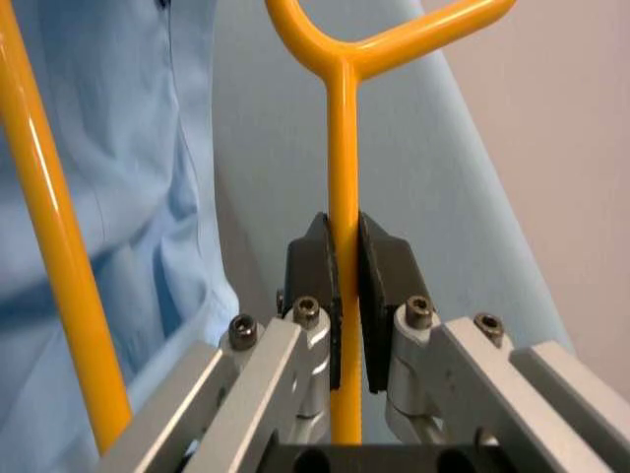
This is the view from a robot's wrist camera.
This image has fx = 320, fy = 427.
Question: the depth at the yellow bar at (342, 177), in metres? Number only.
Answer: 0.125

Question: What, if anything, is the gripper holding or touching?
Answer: The gripper is holding the straight stem of a yellow-orange bar that branches at the top.

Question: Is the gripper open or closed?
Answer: The gripper's jaws are closed.

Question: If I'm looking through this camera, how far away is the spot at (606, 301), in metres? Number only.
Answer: 0.506

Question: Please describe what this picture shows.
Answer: The picture shows a metal gripper with black jaws closed on a glossy yellow-orange, Y-shaped bar, with another yellow-orange bar and light blue fabric to the left and a pale blue-grey surface behind.

